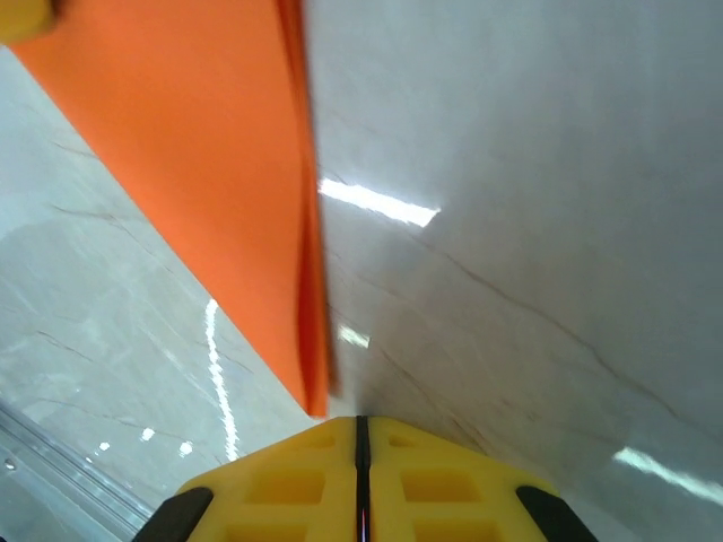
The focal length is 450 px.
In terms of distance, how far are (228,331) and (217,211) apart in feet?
0.106

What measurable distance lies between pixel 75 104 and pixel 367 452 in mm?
86

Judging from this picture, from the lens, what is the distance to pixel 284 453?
7.3 centimetres

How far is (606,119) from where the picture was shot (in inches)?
1.81

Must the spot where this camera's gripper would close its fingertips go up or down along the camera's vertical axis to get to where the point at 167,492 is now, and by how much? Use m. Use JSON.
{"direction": "down", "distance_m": 0.056}

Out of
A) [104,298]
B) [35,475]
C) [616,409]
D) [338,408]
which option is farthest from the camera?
[35,475]

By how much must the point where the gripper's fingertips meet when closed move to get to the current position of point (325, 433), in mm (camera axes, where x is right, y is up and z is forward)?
(-7, 6, -11)

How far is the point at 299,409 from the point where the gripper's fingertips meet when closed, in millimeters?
18

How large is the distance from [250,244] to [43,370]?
0.536 ft

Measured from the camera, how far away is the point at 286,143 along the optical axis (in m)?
0.067

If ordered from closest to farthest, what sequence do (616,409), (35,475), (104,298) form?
(616,409), (104,298), (35,475)

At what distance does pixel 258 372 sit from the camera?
0.340ft

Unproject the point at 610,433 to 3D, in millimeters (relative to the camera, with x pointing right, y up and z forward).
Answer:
(37, -23, 64)

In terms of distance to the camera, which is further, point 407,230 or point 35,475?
point 35,475

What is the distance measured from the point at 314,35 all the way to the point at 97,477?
0.256 m

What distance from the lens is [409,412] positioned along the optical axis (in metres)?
0.084

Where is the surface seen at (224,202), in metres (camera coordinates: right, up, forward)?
(-0.023, 0.012, 0.079)

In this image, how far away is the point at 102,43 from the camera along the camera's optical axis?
7.5 cm

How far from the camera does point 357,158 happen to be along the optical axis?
6.3 cm

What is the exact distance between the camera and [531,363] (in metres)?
0.065

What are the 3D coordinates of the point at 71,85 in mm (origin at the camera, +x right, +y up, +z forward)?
(-54, 36, 83)

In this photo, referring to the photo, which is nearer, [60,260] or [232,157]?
[232,157]

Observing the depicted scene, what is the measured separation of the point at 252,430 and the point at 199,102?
85 millimetres

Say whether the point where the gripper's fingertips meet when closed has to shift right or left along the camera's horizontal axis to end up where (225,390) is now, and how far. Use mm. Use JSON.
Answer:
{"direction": "left", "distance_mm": 36}

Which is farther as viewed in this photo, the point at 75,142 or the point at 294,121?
the point at 75,142

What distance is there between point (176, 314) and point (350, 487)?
0.067 meters

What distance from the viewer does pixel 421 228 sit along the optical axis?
63 millimetres
